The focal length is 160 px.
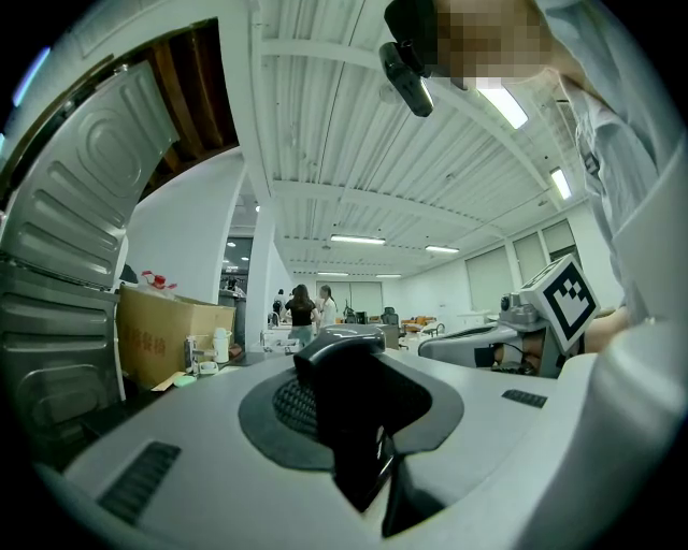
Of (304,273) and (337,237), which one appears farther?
(304,273)

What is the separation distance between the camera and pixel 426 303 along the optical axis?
5.434 metres

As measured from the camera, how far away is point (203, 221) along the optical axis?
113.4 centimetres

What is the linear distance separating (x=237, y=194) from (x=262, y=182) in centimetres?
48.9

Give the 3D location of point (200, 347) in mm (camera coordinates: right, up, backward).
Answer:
(-713, -355, -605)

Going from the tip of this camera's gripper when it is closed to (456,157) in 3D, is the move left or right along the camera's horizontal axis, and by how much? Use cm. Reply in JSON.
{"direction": "right", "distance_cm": 140.7}

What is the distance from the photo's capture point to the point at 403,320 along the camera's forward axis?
581.3 cm

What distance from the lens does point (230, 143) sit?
1.169 metres

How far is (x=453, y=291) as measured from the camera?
4884 millimetres

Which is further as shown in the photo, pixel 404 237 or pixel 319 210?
pixel 404 237

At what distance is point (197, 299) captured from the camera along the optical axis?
3.319 ft

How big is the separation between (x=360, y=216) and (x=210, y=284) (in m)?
2.653

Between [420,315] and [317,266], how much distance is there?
13.185 feet

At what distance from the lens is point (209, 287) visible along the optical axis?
1.059 m

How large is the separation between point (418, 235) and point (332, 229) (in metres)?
2.106

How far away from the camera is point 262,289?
1926 mm

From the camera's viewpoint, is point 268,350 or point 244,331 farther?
point 244,331

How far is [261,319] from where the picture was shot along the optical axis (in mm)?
1842

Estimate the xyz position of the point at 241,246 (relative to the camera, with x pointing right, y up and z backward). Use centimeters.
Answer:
(-382.7, 108.5, -535.4)

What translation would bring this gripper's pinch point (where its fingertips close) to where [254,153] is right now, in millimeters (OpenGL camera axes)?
(-917, 1287, -1161)

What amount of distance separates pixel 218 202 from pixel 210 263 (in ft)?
1.961

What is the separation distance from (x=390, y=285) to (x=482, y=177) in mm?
4804

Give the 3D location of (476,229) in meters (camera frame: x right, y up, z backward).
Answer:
(3.035, 1.077, -3.074)

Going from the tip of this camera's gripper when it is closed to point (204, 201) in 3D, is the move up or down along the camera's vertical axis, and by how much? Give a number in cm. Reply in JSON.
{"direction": "up", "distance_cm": 75.7}

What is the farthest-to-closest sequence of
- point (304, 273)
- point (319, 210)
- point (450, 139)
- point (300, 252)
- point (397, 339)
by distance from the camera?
point (304, 273) > point (300, 252) > point (397, 339) > point (319, 210) > point (450, 139)

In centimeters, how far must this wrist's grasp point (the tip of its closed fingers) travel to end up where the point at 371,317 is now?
554.8

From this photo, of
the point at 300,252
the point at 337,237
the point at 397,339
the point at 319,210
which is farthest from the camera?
the point at 300,252
